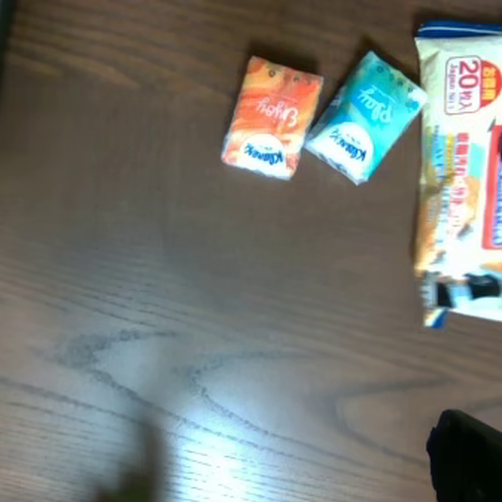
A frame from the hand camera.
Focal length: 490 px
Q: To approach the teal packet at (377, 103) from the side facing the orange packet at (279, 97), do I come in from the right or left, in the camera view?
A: left
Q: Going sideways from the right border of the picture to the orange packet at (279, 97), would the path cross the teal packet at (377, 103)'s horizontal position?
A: yes
